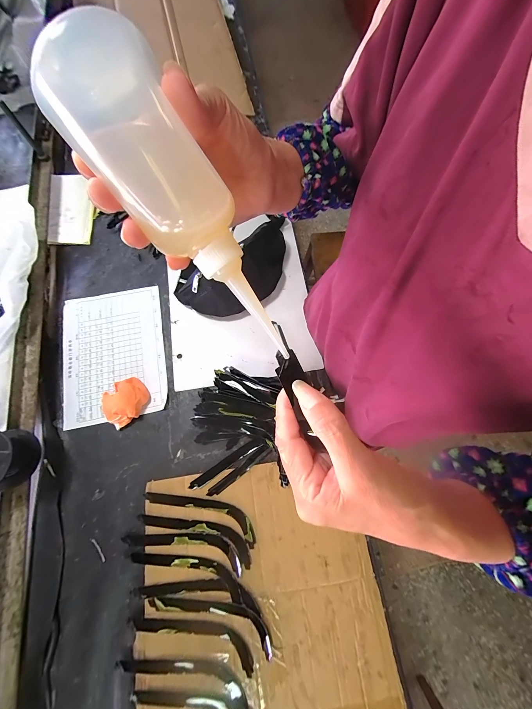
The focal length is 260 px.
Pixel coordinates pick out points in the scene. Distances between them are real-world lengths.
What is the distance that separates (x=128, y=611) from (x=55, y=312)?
0.608m

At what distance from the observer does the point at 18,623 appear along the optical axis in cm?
41.1

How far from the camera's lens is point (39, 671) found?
417 mm

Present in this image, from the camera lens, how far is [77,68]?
0.390 ft

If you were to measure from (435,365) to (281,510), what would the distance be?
0.392 meters

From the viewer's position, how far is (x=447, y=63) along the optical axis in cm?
15.5

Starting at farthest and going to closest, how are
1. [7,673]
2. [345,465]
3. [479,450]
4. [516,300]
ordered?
[7,673] > [479,450] > [516,300] > [345,465]

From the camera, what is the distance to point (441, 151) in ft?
0.560

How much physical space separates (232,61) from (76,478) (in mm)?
1390

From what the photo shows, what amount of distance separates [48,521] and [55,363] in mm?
301

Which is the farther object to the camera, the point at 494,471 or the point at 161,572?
the point at 161,572

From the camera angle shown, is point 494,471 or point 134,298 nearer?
point 494,471

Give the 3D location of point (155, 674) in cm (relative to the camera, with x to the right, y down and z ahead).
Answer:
(-17.6, 50.8, 42.3)

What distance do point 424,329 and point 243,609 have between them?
536mm

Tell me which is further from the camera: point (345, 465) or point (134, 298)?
point (134, 298)

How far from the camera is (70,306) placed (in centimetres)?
60.4

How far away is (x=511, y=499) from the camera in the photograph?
174 millimetres

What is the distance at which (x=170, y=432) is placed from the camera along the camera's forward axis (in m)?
0.524

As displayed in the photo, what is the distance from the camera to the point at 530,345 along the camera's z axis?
0.173 m

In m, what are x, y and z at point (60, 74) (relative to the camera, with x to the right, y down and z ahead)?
(-0.095, -0.129, 0.117)

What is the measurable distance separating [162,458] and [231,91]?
126.5 centimetres

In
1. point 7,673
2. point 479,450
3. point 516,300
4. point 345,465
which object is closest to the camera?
point 345,465

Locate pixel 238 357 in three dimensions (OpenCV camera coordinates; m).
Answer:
(-0.060, 0.006, 0.563)
